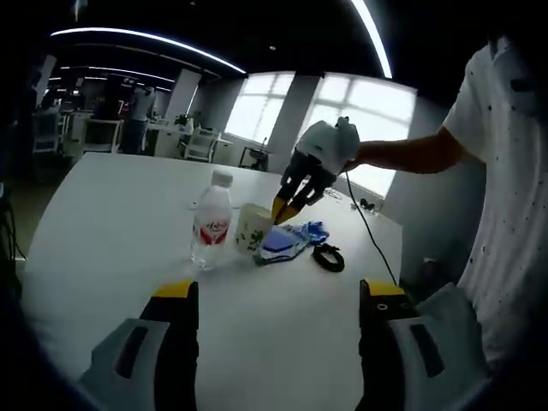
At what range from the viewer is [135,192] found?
1.358 feet

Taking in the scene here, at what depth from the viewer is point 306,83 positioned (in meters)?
2.869

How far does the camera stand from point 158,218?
362 millimetres

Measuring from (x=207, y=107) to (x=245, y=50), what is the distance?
255.0 centimetres

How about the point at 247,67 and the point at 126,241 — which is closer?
the point at 126,241

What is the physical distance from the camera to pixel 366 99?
2.252 metres

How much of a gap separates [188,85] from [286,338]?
6.433 metres

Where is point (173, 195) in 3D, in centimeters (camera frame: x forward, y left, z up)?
(49.8, 33.3, 2.5)

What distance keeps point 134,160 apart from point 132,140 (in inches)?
78.14

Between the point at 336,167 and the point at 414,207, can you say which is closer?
the point at 336,167

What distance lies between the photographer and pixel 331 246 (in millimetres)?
581

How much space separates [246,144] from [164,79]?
13.823 feet

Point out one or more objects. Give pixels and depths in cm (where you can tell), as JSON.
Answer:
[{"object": "cream paper cup", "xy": [253, 228], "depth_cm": 29.8}, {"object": "white worktop", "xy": [111, 223]}]

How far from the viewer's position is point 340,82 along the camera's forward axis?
8.246 feet

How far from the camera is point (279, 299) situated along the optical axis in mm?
289

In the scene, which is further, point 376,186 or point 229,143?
point 229,143

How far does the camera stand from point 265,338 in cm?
20.2

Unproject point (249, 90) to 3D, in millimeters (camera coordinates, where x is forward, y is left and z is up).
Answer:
(3931, 755, 2908)
